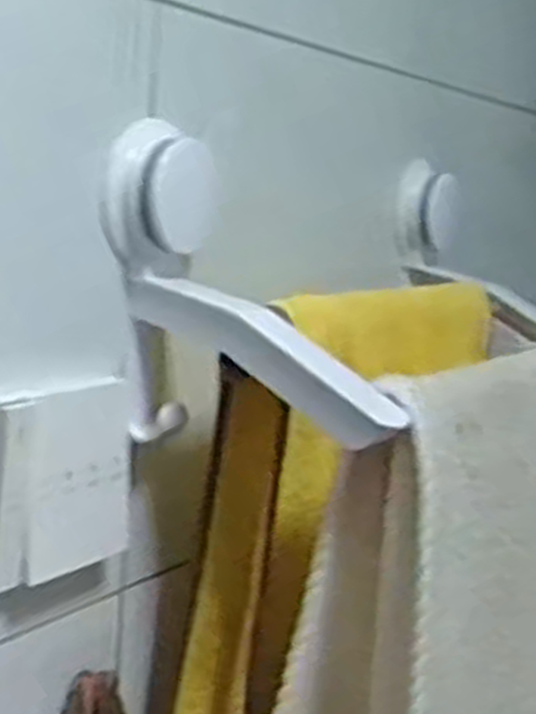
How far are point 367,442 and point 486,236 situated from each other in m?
0.884

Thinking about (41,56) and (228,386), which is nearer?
(41,56)

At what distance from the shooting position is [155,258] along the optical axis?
19.68 inches

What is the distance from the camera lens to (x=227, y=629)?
1.764 feet

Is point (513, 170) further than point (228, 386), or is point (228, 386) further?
point (513, 170)

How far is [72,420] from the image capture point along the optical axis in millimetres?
467

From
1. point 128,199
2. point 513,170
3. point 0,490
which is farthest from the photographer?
point 513,170

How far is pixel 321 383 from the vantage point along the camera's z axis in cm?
45.2

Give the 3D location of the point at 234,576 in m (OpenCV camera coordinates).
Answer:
(-0.017, 0.112, 0.531)

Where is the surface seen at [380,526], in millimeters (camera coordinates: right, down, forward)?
(50, 76, 475)

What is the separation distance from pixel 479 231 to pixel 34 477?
91.9cm

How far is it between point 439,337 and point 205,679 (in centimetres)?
23.8

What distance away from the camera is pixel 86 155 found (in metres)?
0.476

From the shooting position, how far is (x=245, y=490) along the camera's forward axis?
20.26 inches

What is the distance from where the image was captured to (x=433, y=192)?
29.14 inches

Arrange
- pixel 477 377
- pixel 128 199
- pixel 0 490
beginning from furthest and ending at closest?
pixel 477 377 > pixel 128 199 > pixel 0 490

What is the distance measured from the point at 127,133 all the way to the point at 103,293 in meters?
0.078

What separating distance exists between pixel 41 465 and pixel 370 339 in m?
0.193

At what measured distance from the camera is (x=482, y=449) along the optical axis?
0.535 metres

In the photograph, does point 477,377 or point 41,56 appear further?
point 477,377

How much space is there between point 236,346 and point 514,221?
84.7 cm

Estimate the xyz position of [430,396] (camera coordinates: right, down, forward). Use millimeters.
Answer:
(75, 18, 490)

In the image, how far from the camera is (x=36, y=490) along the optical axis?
17.87 inches
